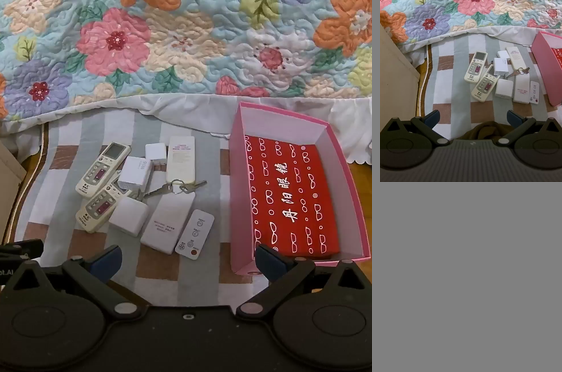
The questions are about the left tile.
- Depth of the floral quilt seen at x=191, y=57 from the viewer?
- 35.4 centimeters
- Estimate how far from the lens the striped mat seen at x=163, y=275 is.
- 32.1 centimeters
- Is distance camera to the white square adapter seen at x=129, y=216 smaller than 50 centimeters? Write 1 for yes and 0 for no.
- 1
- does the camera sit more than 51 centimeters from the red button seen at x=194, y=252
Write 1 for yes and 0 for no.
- 0
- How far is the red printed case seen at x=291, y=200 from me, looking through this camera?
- 35.8 centimeters
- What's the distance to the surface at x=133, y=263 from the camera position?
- 33.3 centimeters
